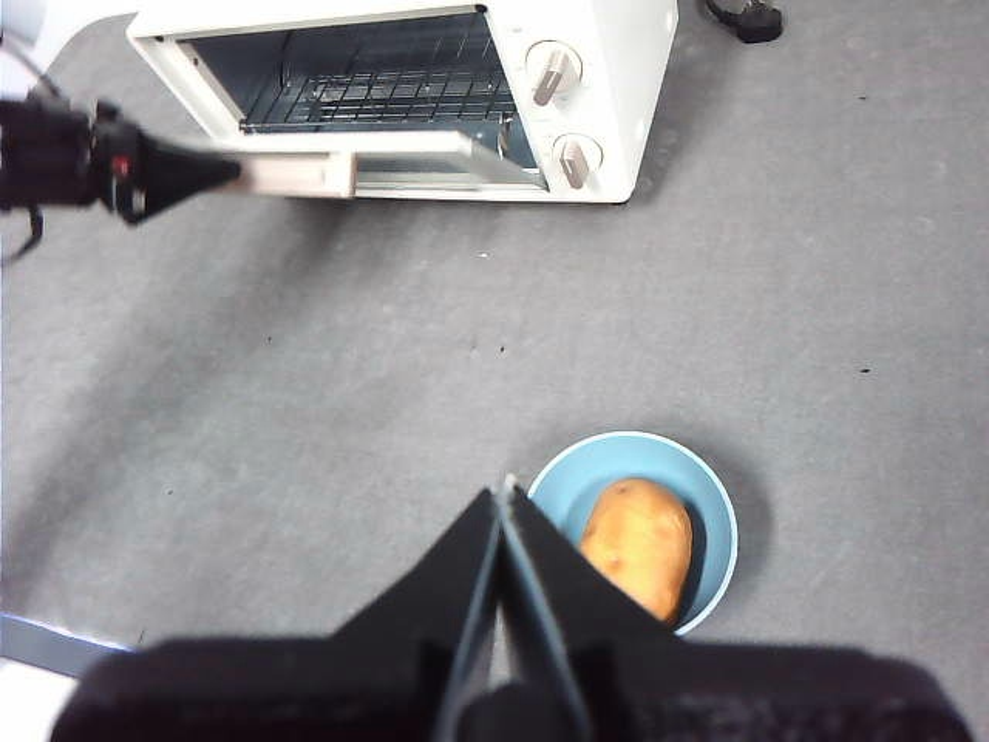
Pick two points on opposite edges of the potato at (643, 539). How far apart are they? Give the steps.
Real size ~ 6.1 cm
Opposite edges: (598, 503), (687, 574)
Size in pixels = sqrt((687 - 598)**2 + (574 - 503)**2) = 114 px
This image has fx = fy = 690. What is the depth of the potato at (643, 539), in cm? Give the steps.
Depth = focal length * real size / size in pixels = 690 * 6.1 / 114 = 36.9 cm
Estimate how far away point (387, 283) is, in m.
0.60
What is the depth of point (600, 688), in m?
0.06
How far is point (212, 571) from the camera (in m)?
0.51
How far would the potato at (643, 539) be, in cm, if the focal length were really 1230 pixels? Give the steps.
Depth = focal length * real size / size in pixels = 1230 * 6.1 / 114 = 65.8 cm
